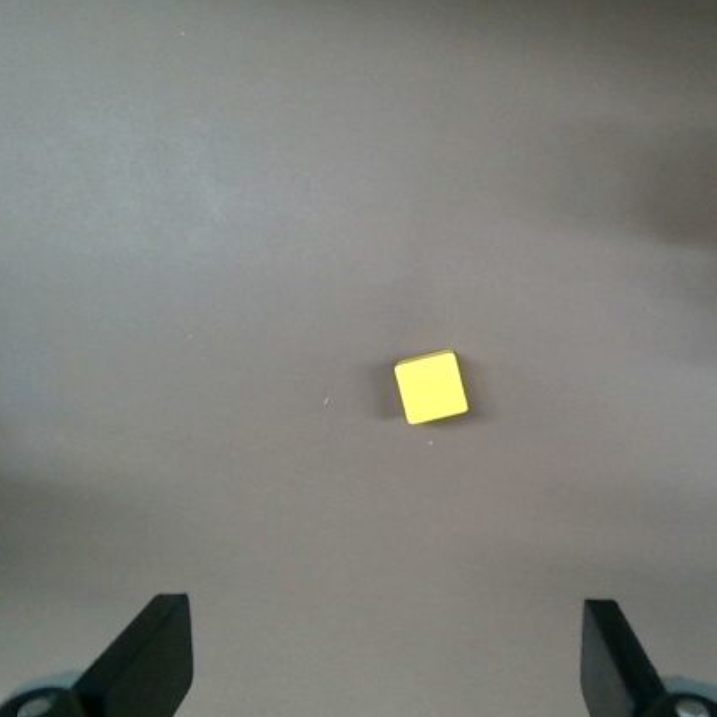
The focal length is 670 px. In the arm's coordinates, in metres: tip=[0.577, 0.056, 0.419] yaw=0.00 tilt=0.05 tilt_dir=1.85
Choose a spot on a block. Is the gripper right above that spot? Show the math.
Block: at (433, 388)
Where the gripper would land: (426, 416)
Error right in the image ~ 0.006 m
Error up in the image ~ 0.023 m
Image right, in the arm's axes = (cos(yaw), sin(yaw)) = (cos(0.00), sin(0.00)) = (1.000, 0.000)
Image up, in the arm's axes = (-sin(yaw), cos(yaw)) = (0.000, 1.000)
Move = error right * image right + error up * image up = 0.006 * (1.000, 0.000) + 0.023 * (0.000, 1.000) = (0.006, 0.023) m
Target = tip + move = (0.577, 0.056) + (0.006, 0.023) = (0.583, 0.079) m
Length of the move = sqrt(0.006**2 + 0.023**2) = 0.024 m
Lined up (within 0.02 m)? 0.024 >= 0.02, so no
